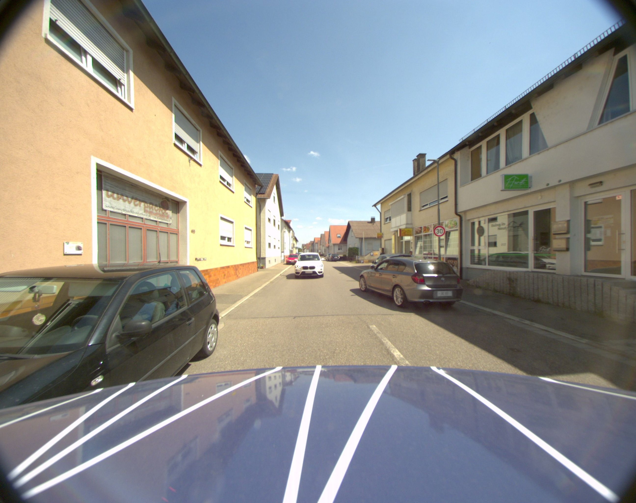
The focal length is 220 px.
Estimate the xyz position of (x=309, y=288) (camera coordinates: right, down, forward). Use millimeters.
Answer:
(-486, 1648, 10557)

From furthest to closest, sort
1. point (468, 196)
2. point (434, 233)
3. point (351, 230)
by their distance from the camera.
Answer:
point (351, 230) > point (434, 233) > point (468, 196)

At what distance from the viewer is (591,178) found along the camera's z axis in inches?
231

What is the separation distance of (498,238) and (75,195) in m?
30.8

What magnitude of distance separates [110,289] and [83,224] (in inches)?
127

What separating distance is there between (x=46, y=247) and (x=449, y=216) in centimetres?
1475

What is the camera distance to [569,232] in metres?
6.59

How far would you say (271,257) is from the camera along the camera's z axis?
25.0m

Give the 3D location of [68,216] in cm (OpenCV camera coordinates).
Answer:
(-435, -64, 387)

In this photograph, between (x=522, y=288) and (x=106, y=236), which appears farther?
(x=522, y=288)

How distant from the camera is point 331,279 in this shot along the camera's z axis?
1431 centimetres

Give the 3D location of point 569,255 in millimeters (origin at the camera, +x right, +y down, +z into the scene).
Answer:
(7403, 41, 6605)

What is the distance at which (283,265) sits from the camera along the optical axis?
27.8m

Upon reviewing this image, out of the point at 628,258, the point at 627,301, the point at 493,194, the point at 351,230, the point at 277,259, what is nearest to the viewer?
the point at 627,301

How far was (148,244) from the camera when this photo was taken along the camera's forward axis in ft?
20.4

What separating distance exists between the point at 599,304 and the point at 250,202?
16.9m

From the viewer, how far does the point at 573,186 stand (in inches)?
249

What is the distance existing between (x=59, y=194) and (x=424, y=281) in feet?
24.1

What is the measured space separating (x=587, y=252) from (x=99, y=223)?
12.8 m

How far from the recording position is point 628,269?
5586 millimetres

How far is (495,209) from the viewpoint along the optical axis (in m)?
9.38

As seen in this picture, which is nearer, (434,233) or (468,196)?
(468,196)

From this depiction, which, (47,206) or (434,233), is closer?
(47,206)
